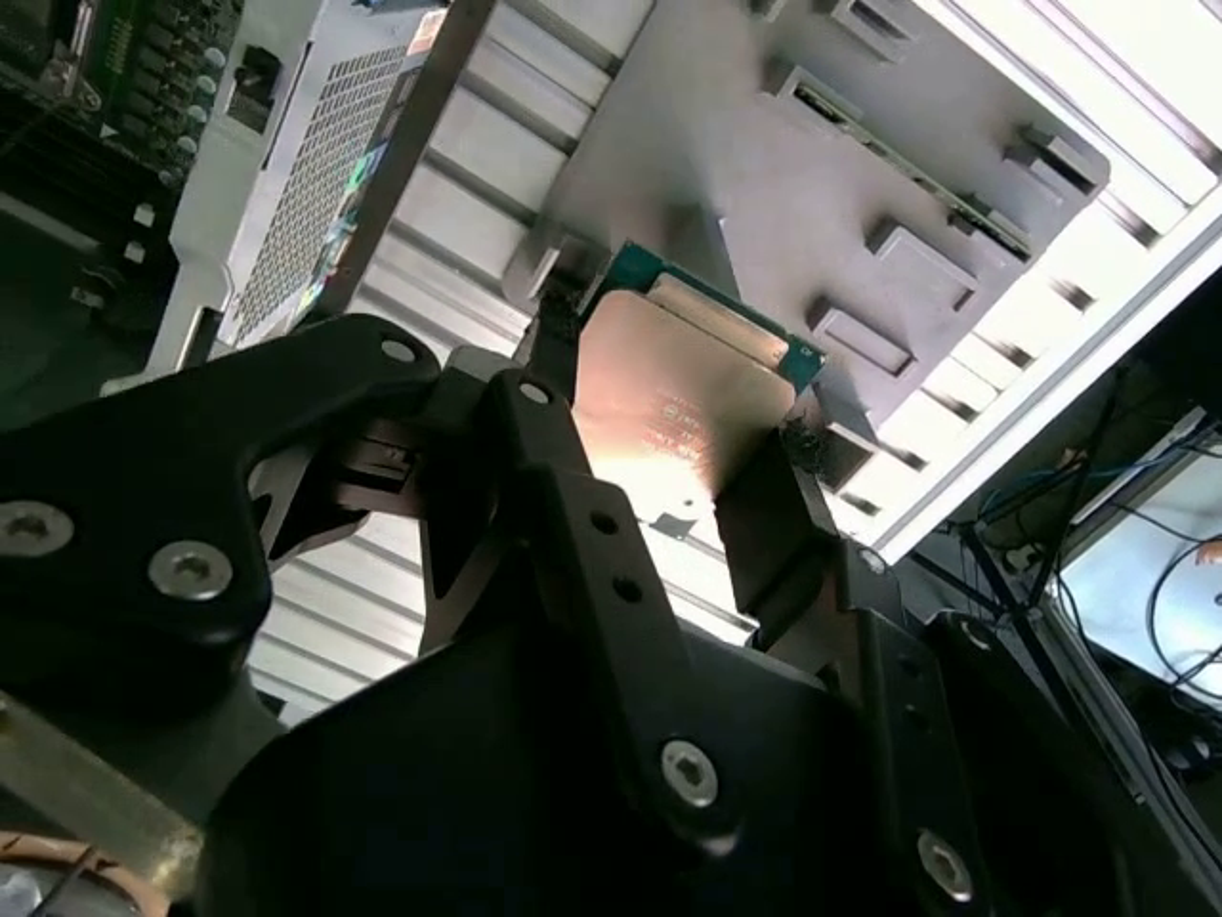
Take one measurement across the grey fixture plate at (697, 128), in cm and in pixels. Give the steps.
True size ≈ 21.6 cm
Edge pixels: (608, 93), (990, 307)
Size in the image = √((990 − 608)² + (307 − 93)²) = 438 px
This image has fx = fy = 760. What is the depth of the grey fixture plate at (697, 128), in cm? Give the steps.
Distance from the camera = focal length × true size ÷ size in the image = 760 × 21.6 ÷ 438 = 37.5 cm
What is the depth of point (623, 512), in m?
0.09
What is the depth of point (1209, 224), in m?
0.36
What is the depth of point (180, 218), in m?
0.20
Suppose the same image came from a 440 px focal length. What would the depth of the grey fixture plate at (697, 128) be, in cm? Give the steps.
Distance from the camera = focal length × true size ÷ size in the image = 440 × 21.6 ÷ 438 = 21.7 cm
